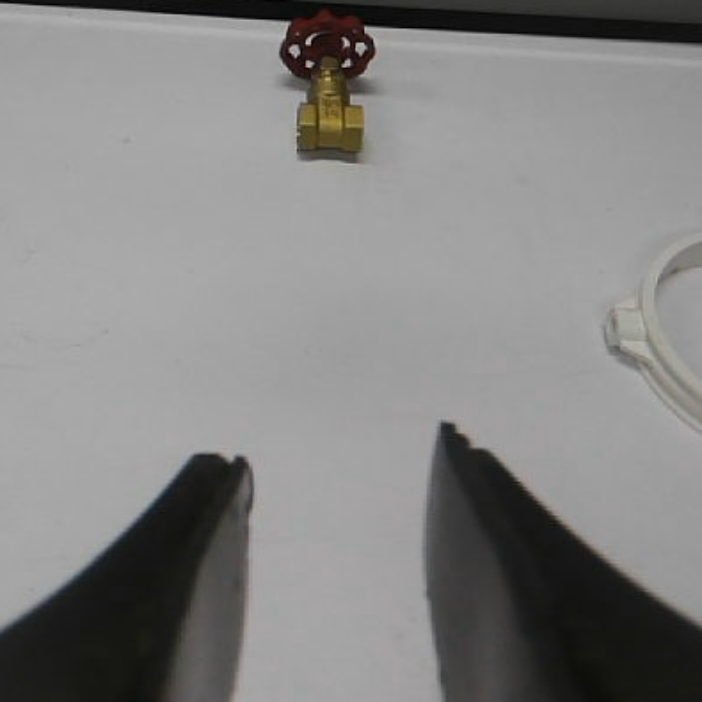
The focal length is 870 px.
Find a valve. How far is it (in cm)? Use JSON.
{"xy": [326, 50], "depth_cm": 48.1}
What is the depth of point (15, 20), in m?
0.514
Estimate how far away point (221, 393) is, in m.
0.368
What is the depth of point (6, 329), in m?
0.378
